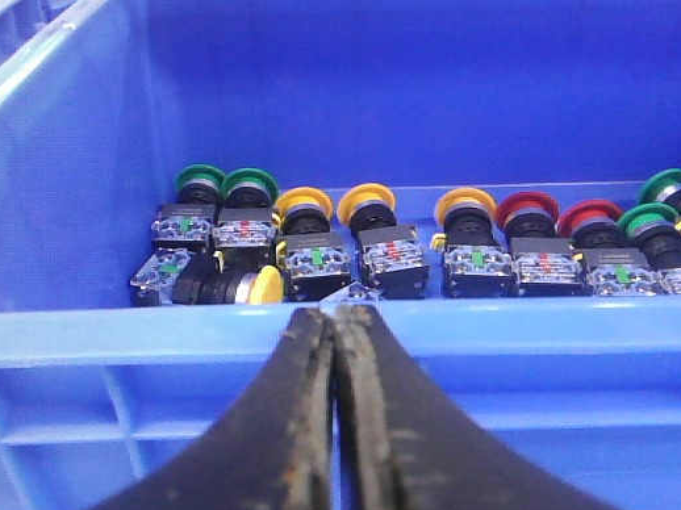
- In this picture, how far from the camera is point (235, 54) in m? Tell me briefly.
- About 0.405 meters.
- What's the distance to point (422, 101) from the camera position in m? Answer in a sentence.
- It's roughly 0.431 meters from the lens.
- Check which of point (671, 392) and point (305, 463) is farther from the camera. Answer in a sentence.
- Point (671, 392) is the farther one.
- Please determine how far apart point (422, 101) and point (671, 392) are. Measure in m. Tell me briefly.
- Looks like 0.308 meters.
